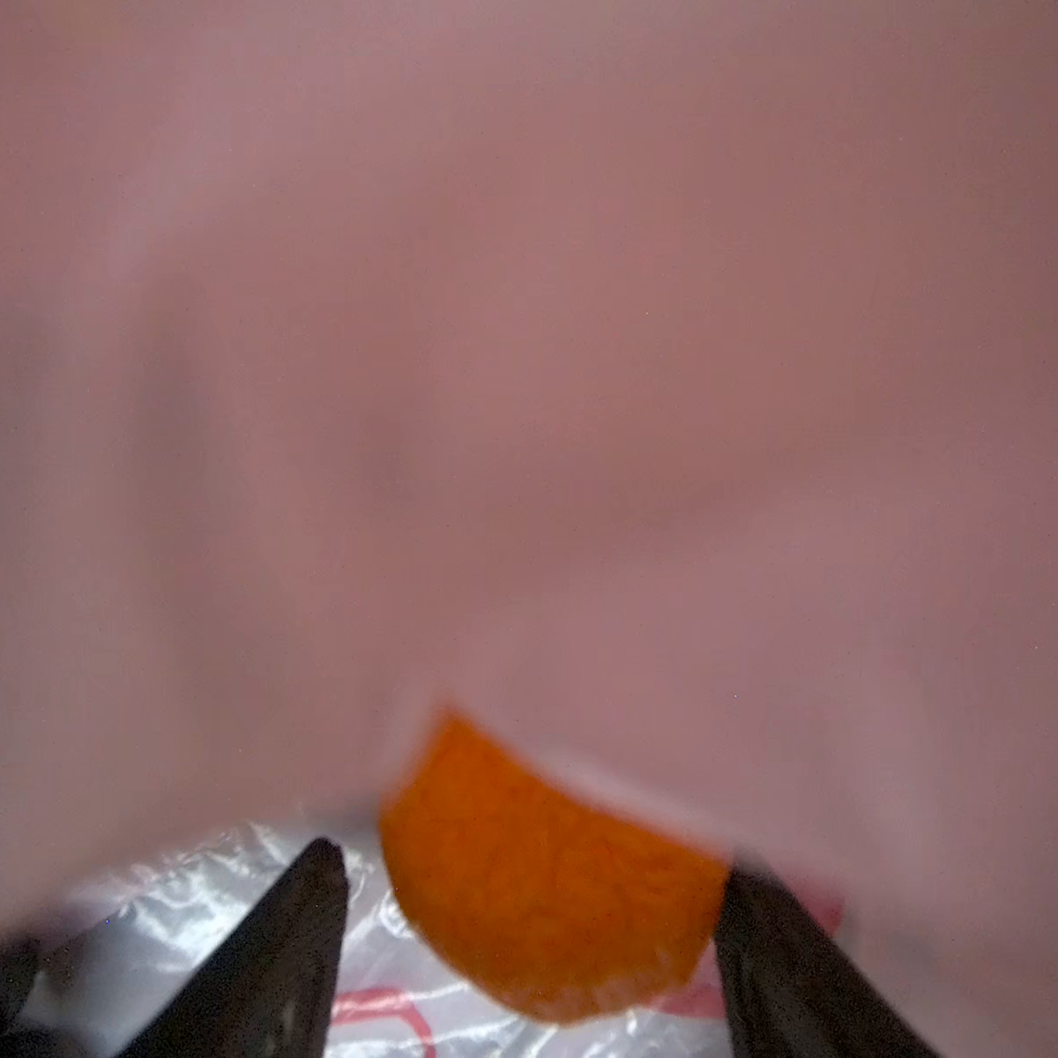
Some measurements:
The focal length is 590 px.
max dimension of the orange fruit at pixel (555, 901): 48 millimeters
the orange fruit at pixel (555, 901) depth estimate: 79 millimeters
